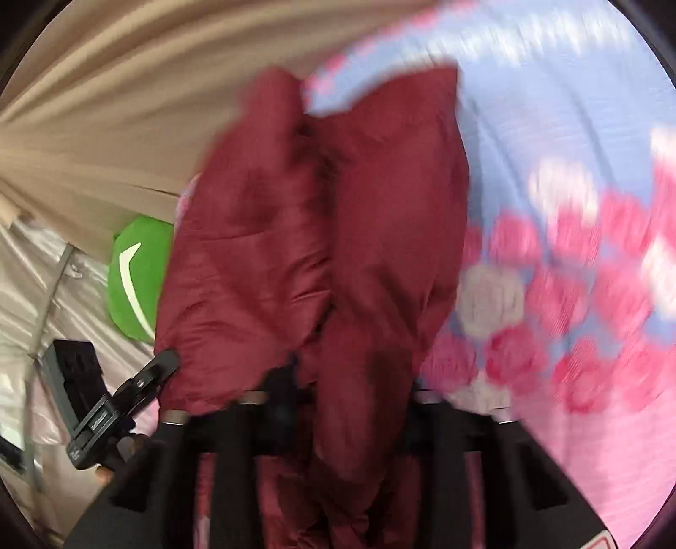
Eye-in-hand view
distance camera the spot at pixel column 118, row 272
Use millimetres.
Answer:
Around 488 mm.
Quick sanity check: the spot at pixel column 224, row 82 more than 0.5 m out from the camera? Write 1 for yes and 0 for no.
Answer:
0
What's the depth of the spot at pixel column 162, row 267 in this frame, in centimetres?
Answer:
Around 50.8 cm.
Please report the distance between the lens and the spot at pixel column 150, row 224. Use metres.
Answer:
Around 0.481 m.
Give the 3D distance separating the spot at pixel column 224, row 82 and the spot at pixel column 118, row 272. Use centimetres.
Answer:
Around 53.8 cm.
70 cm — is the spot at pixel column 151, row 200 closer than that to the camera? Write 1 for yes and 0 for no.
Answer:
1
